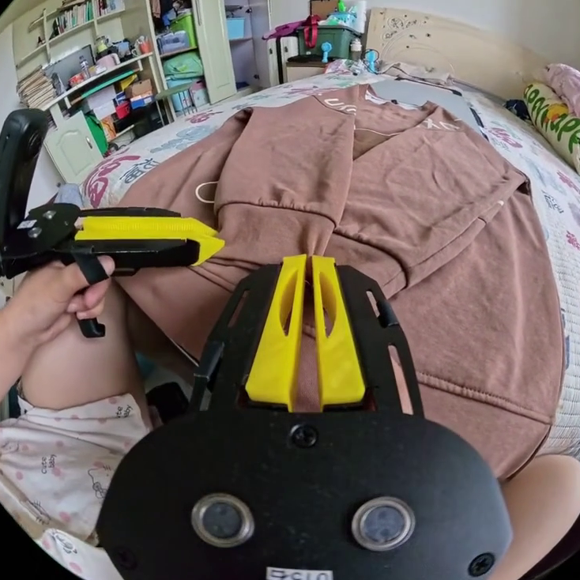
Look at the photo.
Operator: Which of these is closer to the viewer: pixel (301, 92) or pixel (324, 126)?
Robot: pixel (324, 126)
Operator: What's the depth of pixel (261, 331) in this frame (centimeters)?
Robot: 8.2
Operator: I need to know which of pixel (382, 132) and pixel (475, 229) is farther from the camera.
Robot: pixel (382, 132)
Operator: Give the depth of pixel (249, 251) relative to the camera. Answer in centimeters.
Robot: 19.9
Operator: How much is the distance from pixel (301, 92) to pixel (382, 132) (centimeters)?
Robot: 57.9
